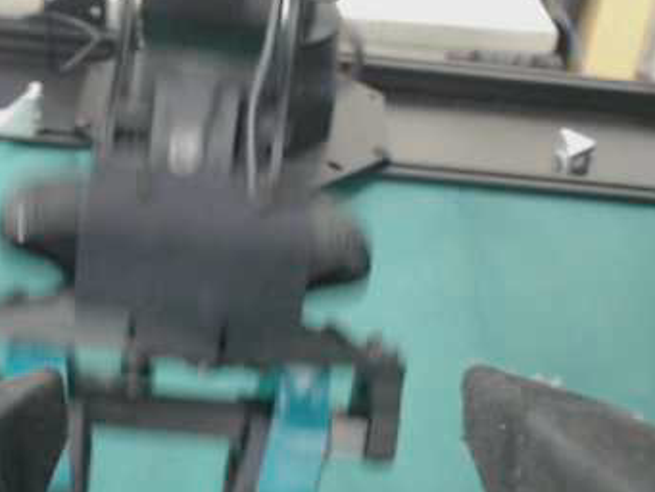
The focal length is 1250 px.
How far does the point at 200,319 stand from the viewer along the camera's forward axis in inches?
11.56

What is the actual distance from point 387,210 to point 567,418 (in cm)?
62.8

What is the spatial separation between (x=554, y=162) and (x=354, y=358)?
557 millimetres

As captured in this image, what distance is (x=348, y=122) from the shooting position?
2.629 ft

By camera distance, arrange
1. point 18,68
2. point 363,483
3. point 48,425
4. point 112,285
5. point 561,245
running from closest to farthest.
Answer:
point 48,425 < point 112,285 < point 363,483 < point 561,245 < point 18,68

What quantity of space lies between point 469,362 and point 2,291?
0.800ft

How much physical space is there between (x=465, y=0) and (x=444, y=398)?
2.007 ft

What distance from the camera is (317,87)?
75.6 centimetres

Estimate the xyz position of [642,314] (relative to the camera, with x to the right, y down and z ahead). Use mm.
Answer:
(176, 38, 705)

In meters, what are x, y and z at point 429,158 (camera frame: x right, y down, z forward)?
(0.065, -0.055, 0.808)

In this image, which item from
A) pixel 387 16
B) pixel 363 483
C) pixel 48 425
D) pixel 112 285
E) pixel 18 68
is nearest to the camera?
pixel 48 425

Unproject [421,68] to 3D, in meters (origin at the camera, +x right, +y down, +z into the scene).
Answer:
(0.066, -0.124, 0.894)

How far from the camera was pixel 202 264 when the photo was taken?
289 mm

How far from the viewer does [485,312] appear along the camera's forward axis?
0.684 metres

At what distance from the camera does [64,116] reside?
0.790 meters

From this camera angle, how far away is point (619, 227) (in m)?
0.775

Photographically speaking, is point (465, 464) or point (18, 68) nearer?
point (465, 464)

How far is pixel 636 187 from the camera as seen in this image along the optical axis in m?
0.809

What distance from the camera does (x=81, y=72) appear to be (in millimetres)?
855

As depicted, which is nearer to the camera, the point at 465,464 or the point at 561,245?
the point at 465,464

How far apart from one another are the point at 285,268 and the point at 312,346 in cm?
2.2

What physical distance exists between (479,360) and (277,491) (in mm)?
365

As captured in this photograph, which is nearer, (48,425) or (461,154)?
(48,425)
